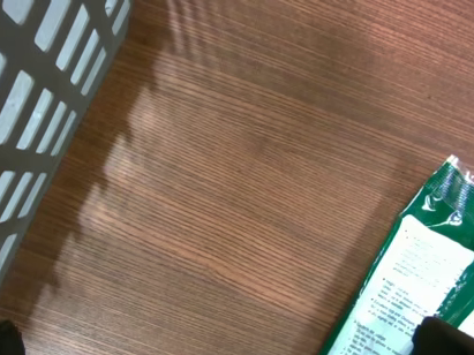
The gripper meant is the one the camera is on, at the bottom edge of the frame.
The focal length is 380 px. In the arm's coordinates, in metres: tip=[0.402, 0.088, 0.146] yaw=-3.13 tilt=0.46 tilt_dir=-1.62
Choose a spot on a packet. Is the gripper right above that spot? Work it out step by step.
Packet: at (469, 269)
Spot straight below the gripper: (211, 259)
Offset right in the image ≈ 0.171 m
Offset up in the image ≈ -0.004 m
Image right, in the arm's axes = (cos(yaw), sin(yaw)) = (cos(-3.13), sin(-3.13)) = (-1.000, -0.012)
Image up, in the arm's axes = (-sin(yaw), cos(yaw)) = (0.012, -1.000)
Move = offset right × image right + offset up × image up = 0.171 × (-1.000, -0.012) + (-0.004) × (0.012, -1.000) = (-0.171, 0.002) m
Target = tip + move = (0.402, 0.088) + (-0.171, 0.002) = (0.231, 0.090) m
Distance to move = √((-0.171)² + 0.002²) = 0.171 m
Lined up (within 0.02 m)? 0.171 ≥ 0.02, so no
